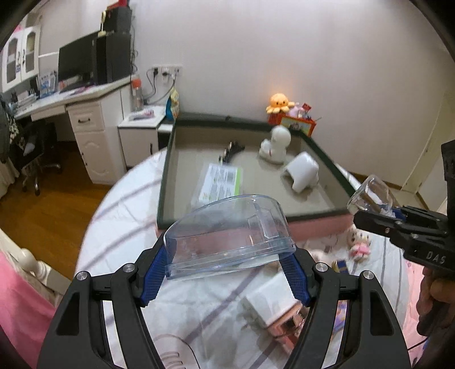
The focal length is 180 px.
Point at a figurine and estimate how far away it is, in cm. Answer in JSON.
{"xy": [277, 145], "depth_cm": 30.9}
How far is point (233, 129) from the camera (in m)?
0.334
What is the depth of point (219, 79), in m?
1.132
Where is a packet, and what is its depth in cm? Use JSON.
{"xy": [220, 183], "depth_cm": 21.9}
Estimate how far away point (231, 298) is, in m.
0.149
